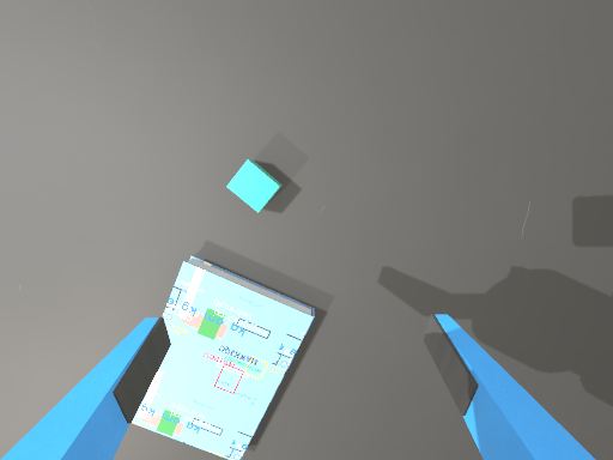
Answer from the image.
**Give the along-axis distance from the fingertip plane to the book at x=222, y=358. [cm]**
9.4

**How far in front of the end effector tip, along its axis, is the block at x=254, y=185, in cm?**
12.6

**How far does the hand need to go straight ahead to be even with point x=19, y=68, in cm?**
17.5

**Can you tell me the distance from the gripper's fingers to point x=61, y=176, in cm?**
25.3

**How far am I from point x=569, y=103, measured at the fingertips, in cm?**
27.2

**Relative to where the hand is now, is the block at x=254, y=185 left or right?**
left

**Align with the book at x=222, y=358: left or right?**
left

